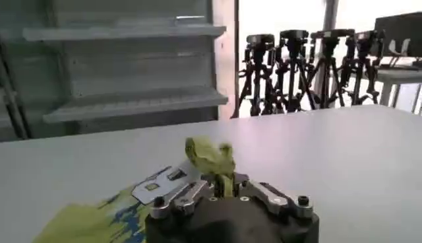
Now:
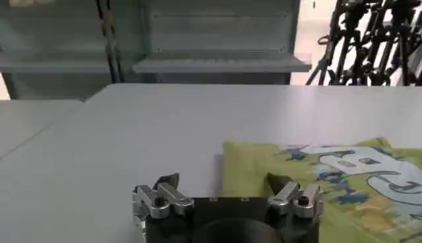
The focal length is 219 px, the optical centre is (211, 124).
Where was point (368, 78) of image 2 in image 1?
[282, 103]
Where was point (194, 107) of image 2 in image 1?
[75, 161]
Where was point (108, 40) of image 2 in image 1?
[6, 92]
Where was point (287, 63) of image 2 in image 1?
[209, 98]
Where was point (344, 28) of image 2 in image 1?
[253, 63]
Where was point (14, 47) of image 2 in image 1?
out of view
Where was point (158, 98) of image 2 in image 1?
[39, 155]
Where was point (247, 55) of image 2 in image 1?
[171, 93]
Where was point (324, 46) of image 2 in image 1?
[243, 78]
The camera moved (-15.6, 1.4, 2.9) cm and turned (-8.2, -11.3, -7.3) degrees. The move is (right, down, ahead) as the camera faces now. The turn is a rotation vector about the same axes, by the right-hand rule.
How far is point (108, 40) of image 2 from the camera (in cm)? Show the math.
In image 1: (6, 92)
Lens distortion: small
With the camera's turn undone = (6, 92) rotated by (8.2, 11.3, 7.3) degrees = (76, 45)
Parallax in x = 76 − 108 = -32 px
Pixels from centre = 76 − 211 = -135 px
Depth = (focal length × move right − pixels from centre × move ahead) / parallax = (219 × (-15.6) − (-135) × 2.9) / (-32) = (-3416.4 − (-391.5)) / (-32) = -3024.9 / (-32) = 94.5 cm
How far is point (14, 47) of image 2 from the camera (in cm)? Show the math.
In image 1: out of view, so can't triangulate
Depth ≈ 136.4 cm
